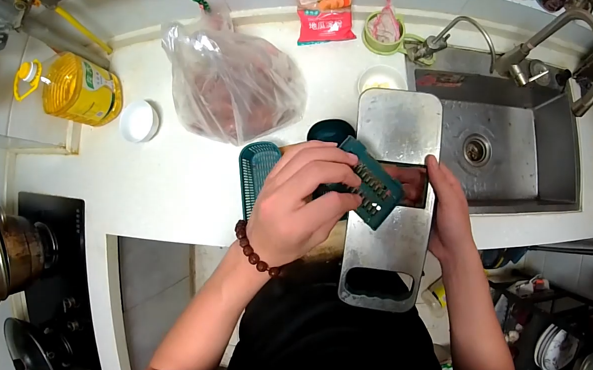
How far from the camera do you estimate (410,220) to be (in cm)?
36.7

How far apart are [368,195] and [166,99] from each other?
666 millimetres

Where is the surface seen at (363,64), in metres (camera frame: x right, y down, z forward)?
(0.165, -0.295, 0.698)

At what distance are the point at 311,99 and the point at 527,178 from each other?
2.587 feet

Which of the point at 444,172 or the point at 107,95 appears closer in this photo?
the point at 444,172

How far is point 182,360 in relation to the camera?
0.306 meters

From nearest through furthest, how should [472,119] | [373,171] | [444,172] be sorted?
[373,171]
[444,172]
[472,119]

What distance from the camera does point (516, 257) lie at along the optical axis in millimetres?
1174

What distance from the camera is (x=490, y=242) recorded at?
2.237 ft

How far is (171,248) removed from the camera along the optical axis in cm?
101.5

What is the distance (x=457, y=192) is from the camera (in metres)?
0.333

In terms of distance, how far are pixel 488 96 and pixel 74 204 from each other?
4.852 feet

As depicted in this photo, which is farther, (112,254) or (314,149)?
(112,254)

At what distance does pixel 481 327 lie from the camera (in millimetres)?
308

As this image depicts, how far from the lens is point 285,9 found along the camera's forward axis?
67.3 cm

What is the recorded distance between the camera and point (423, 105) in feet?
1.141

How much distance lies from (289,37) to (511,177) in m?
0.833

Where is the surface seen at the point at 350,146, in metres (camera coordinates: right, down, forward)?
(0.051, -0.037, 0.291)

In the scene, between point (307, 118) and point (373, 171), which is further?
point (307, 118)

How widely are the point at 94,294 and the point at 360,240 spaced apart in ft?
2.876

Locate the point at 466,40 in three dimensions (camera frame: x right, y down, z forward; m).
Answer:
(0.458, -0.384, 0.664)

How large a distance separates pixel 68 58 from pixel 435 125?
0.842 metres

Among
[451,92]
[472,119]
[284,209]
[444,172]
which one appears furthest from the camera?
[451,92]
